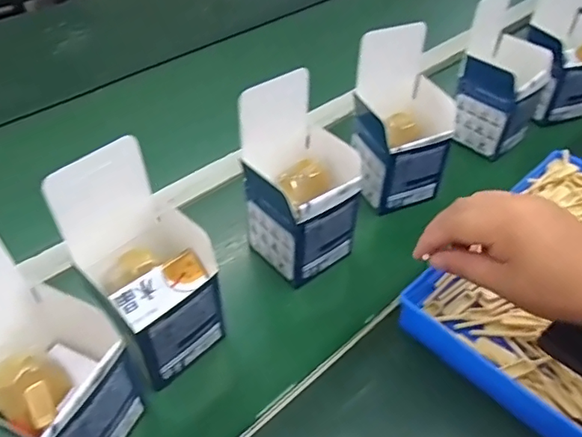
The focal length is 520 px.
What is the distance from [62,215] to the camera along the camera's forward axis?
0.380 meters

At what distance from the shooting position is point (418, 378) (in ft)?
1.446

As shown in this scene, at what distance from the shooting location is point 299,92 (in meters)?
0.485

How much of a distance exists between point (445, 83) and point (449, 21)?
74.8cm

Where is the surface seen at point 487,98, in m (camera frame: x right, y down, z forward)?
(0.241, -0.147, 0.634)

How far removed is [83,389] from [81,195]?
0.455 ft

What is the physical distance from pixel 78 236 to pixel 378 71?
34.0 cm

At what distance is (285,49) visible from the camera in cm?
117.5

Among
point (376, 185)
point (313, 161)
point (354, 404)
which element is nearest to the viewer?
point (354, 404)

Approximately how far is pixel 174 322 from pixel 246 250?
0.539ft

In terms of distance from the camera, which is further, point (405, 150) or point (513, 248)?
point (405, 150)

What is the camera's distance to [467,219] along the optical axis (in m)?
0.372

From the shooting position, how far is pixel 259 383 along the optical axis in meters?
0.539

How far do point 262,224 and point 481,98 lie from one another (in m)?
0.332

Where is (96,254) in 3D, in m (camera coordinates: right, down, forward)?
(-0.157, 0.029, 0.415)

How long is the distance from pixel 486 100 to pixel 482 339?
0.315 metres

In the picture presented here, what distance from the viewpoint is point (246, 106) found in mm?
453

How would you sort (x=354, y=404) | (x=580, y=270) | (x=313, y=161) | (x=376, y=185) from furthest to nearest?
(x=376, y=185) → (x=313, y=161) → (x=354, y=404) → (x=580, y=270)

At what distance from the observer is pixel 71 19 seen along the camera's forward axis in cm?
99.6

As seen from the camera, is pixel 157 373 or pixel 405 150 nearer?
pixel 157 373

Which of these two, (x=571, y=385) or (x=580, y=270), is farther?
(x=571, y=385)

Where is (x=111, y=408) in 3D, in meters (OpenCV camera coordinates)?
(-0.131, 0.139, 0.378)

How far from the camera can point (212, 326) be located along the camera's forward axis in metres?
0.458
